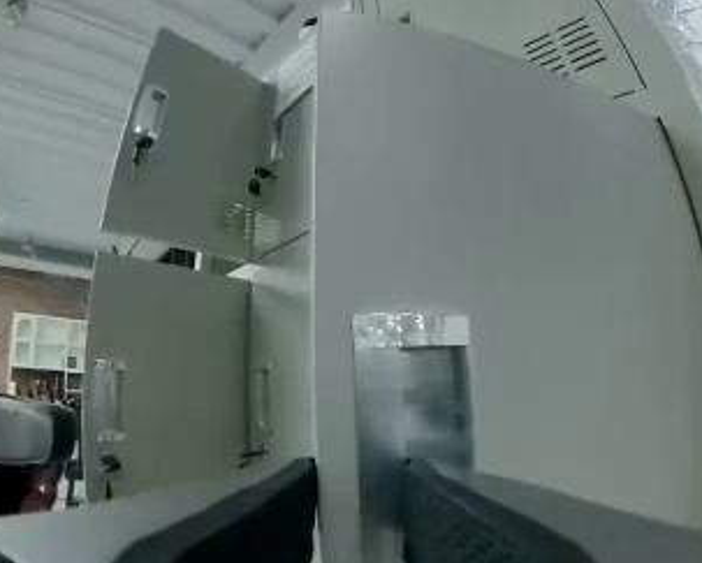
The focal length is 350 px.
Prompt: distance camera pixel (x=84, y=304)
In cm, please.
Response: Around 420.8cm.

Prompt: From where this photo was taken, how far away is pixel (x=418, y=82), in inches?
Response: Maybe 5.6in.

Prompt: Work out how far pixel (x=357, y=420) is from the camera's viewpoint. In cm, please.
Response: Around 11.2cm.

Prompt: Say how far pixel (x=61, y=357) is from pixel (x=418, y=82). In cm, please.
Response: Close to 534.1cm.

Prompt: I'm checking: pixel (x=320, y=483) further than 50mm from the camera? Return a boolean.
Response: True

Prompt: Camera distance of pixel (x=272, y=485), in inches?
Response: The depth is 3.6in.

